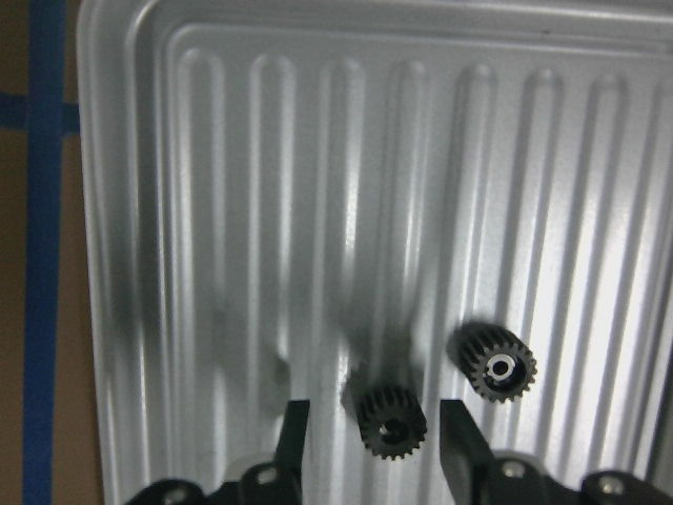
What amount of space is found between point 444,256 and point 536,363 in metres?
0.05

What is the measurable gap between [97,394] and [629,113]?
190 millimetres

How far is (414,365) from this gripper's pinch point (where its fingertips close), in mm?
24

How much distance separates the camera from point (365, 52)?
142mm

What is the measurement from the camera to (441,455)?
0.16m

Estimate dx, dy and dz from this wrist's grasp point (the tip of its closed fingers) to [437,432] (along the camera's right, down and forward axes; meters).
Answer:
(0.023, 0.005, 0.009)

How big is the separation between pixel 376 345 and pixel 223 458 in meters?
0.07

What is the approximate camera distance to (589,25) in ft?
0.47

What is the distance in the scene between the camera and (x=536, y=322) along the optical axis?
16.2 cm

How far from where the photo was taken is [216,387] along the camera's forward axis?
16.1cm

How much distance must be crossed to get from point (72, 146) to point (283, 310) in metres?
0.08

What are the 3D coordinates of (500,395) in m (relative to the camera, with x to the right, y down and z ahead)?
(0.051, 0.045, 0.154)

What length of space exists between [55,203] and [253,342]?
0.242ft

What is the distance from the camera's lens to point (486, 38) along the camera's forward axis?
143 mm

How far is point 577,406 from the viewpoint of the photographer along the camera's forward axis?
0.17 m

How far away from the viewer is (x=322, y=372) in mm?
162

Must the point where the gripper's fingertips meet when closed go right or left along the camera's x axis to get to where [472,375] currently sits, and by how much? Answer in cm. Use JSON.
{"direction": "right", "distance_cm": 3.0}

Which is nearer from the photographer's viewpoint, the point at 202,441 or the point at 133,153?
the point at 133,153

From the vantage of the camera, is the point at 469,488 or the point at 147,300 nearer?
the point at 469,488

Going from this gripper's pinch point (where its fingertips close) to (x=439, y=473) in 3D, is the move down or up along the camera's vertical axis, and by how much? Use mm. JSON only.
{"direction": "down", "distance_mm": 20}

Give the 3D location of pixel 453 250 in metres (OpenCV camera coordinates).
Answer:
(0.037, -0.001, 0.155)

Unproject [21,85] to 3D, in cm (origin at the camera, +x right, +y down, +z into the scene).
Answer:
(-9.1, -4.8, 14.0)

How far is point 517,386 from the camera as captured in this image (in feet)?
0.50

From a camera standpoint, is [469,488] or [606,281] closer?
[469,488]
